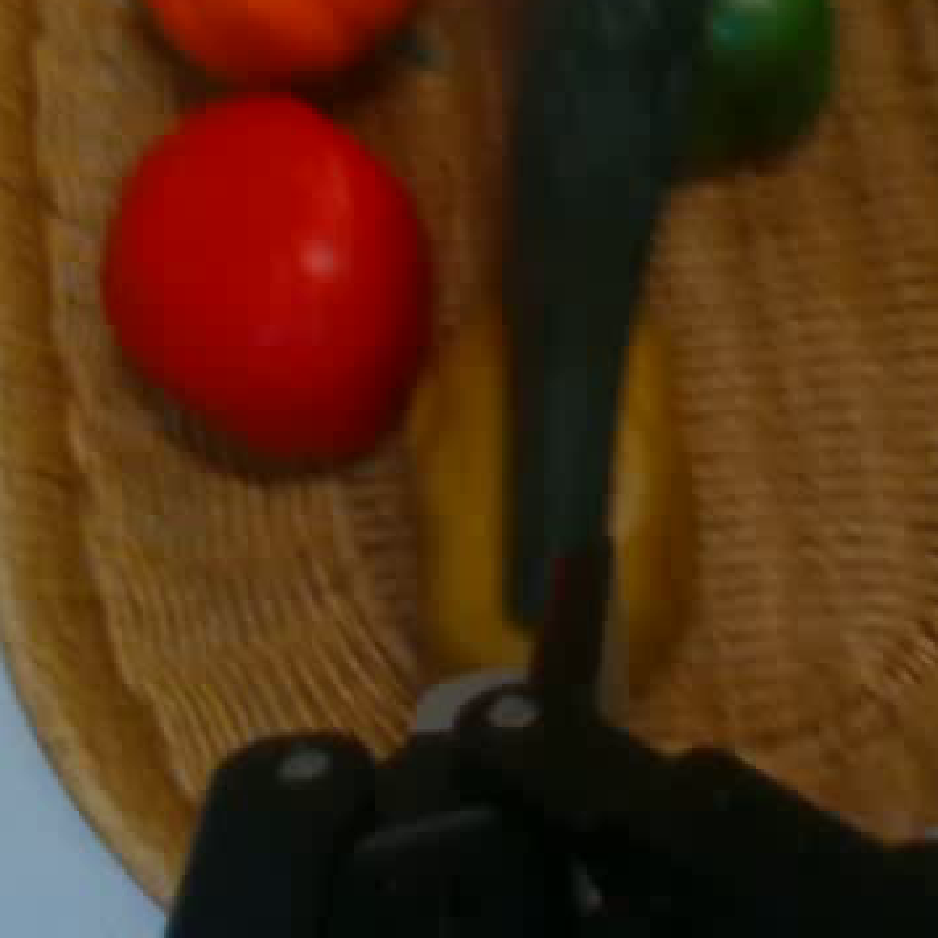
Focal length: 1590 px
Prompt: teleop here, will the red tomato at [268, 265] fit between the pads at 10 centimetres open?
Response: Yes.

